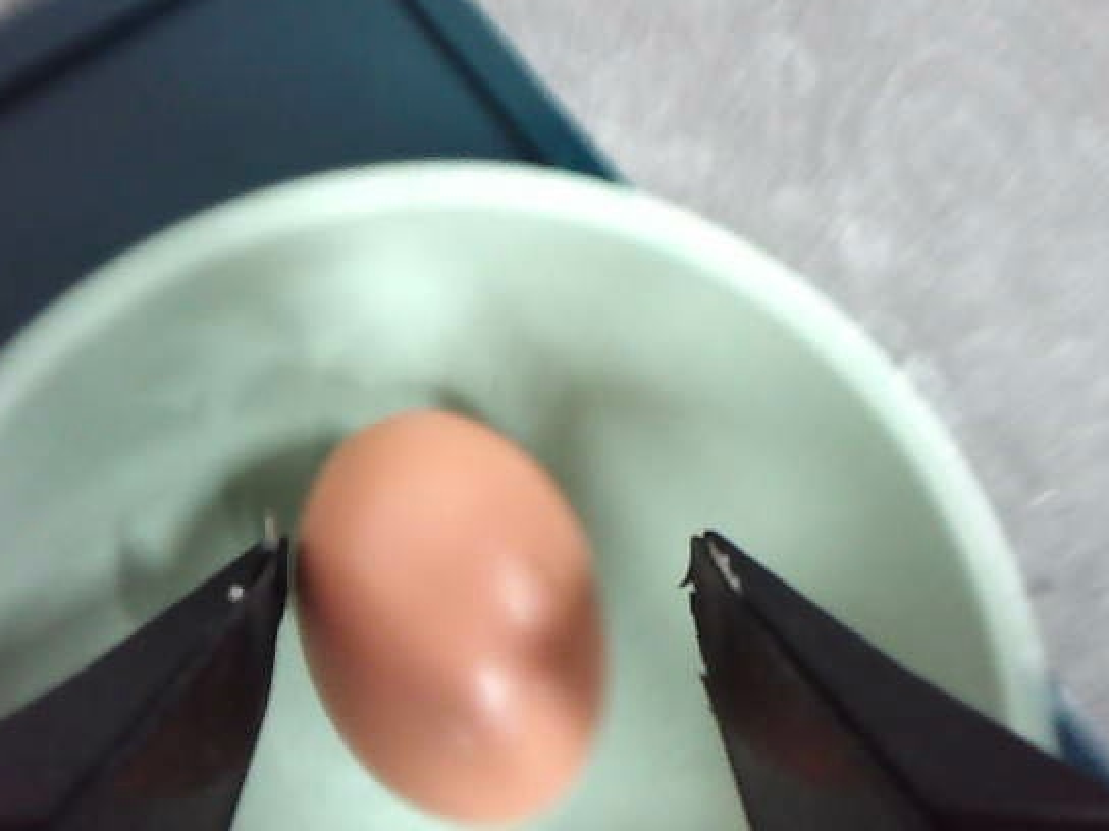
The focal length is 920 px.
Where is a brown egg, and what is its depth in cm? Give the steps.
Pixel: (453, 605)
Endpoints: (305, 643), (594, 593)
Apparent span = sqrt((594 - 305)^2 + (643 - 593)^2) = 293 px
Actual span ≈ 3.8 cm
Depth = focal length * actual span / apparent span = 920 * 3.8 / 293 = 11.9 cm
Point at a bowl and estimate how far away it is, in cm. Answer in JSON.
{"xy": [738, 383], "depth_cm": 13.1}
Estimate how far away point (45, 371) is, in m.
0.109
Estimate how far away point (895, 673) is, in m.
0.090
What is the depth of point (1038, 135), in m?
0.210
